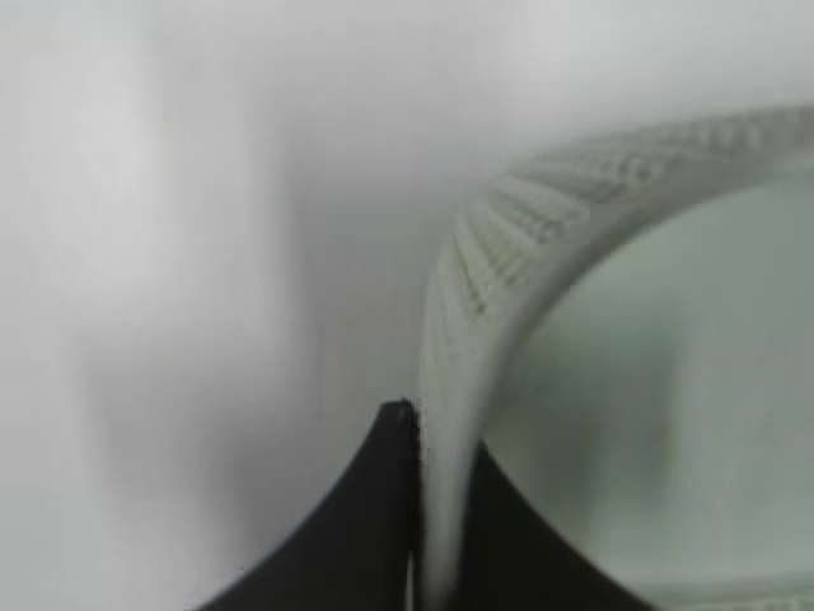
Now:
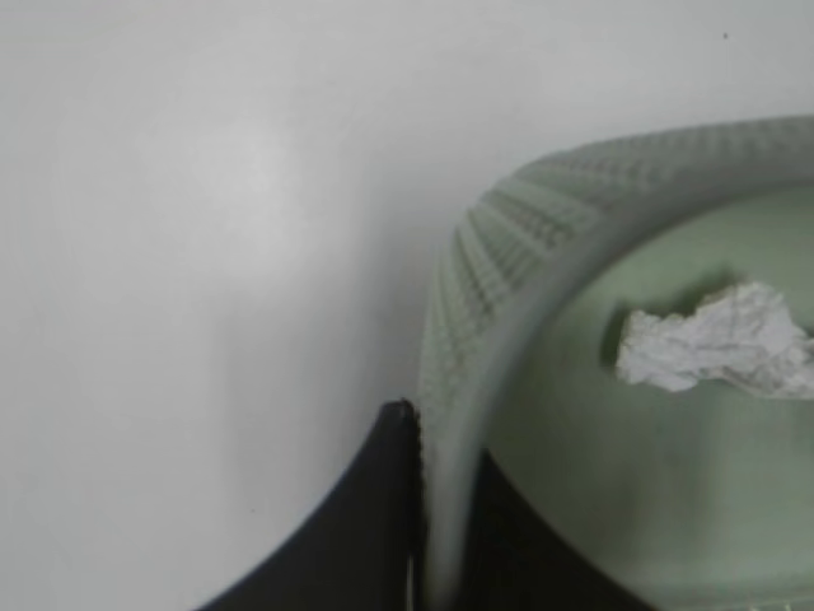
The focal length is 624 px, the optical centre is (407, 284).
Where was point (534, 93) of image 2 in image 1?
[465, 31]
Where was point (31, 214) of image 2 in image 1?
out of view
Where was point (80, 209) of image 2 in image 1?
out of view
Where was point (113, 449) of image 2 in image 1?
out of view
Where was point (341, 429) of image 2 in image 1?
[215, 500]
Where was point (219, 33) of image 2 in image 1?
out of view
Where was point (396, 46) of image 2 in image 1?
out of view
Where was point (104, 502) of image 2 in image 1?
out of view
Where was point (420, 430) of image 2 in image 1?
on the gripper
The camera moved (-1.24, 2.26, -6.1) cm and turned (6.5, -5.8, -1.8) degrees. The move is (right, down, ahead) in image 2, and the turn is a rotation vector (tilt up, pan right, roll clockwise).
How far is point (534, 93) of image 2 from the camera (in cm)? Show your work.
Same point in image 1: (465, 31)
Lens distortion: small
Corrected for the turn = (465, 31) rotated by (-6.5, 5.8, 1.8) degrees = (533, 110)
Shift in y = 110 - 93 = 17 px
Pixels from centre = 110 - 284 = -174 px
Depth = (focal length · move down - pixels from centre · move ahead) / shift = (624 · 2.26 - (-174) · (-6.1)) / 17 = (1410.24 - 1061.4) / 17 = 348.84 / 17 = 20.5 cm
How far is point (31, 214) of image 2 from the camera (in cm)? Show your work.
Same point in image 1: out of view, so can't triangulate
Depth ≈ 20.1 cm
